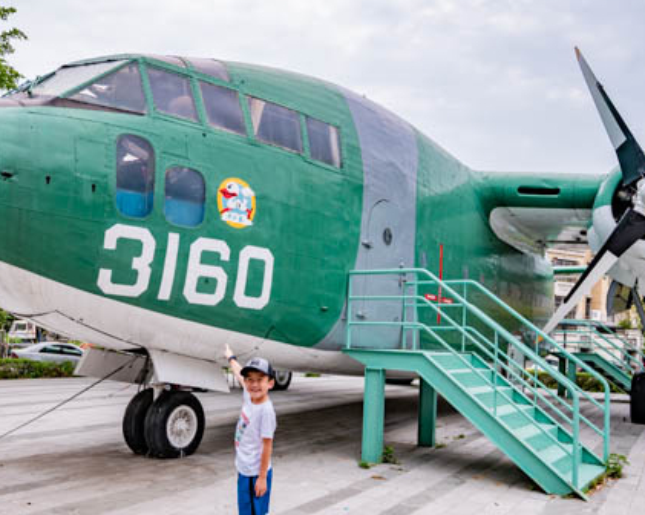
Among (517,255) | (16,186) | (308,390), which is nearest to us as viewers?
(16,186)

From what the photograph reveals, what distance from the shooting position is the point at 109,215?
5.91m

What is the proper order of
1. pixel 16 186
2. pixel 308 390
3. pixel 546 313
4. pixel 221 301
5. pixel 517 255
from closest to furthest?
pixel 16 186, pixel 221 301, pixel 517 255, pixel 546 313, pixel 308 390

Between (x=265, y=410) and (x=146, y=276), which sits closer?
(x=265, y=410)

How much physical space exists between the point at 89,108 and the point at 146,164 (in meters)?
0.77

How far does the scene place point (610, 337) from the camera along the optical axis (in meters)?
19.7

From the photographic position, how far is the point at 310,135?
793 cm

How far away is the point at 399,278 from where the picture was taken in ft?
29.4

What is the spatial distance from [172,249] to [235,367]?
2265 millimetres

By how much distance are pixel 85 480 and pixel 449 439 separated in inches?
241

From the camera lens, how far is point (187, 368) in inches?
277

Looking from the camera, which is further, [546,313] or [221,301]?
[546,313]

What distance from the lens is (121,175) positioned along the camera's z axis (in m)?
6.02

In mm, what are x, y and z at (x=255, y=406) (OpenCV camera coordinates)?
(-451, 995, 4067)

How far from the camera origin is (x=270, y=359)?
307 inches

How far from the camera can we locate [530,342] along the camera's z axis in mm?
15971

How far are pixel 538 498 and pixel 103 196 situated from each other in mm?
5374

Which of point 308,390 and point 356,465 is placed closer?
point 356,465

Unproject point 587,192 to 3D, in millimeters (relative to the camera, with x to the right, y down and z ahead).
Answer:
(4849, -1183, 11716)

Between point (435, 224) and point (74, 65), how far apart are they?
5.84 meters

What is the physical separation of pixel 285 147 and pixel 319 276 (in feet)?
5.34

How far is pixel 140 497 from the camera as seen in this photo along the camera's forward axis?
5.83 m

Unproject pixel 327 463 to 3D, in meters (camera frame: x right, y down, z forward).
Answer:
(0.05, 2.67, 7.94)
